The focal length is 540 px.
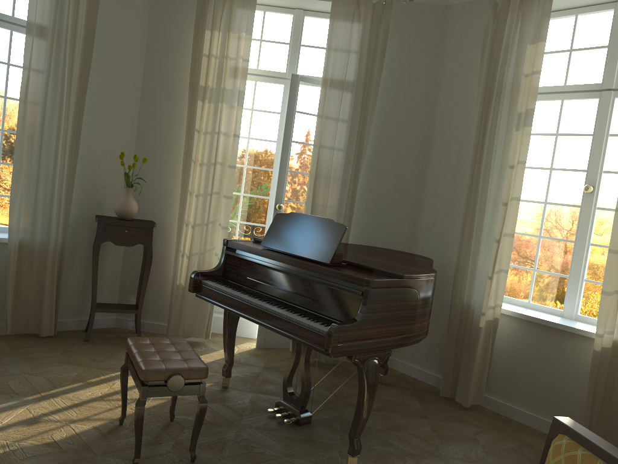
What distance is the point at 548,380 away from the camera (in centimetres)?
415

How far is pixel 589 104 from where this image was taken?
4334 mm

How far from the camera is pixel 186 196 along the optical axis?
5.13 metres

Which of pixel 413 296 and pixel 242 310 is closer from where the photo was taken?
pixel 413 296

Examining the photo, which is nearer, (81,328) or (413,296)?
(413,296)

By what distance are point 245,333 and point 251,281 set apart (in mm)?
2001

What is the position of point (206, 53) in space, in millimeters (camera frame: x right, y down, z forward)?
(-957, -1658, 4976)

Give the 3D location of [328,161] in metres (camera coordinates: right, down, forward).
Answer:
(0.18, -0.66, 4.96)

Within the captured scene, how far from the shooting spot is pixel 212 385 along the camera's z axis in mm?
4185

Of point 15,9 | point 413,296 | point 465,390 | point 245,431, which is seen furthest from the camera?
point 15,9

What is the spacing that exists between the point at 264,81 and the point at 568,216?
3.12 meters

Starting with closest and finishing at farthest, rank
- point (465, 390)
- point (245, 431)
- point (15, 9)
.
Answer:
point (245, 431) < point (465, 390) < point (15, 9)

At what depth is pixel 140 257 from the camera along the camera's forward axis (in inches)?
209

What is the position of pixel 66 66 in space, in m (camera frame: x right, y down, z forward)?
(-2.06, -1.41, 4.54)

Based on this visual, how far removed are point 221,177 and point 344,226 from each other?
2.07 metres

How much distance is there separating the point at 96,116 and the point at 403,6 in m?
3.05

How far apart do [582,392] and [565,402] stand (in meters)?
0.16

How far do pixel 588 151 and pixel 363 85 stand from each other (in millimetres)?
1996

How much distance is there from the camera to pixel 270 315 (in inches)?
129

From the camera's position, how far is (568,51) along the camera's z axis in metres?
4.47

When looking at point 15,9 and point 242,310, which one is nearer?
point 242,310

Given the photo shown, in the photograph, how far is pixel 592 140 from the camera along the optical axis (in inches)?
169

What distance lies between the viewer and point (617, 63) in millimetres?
4163
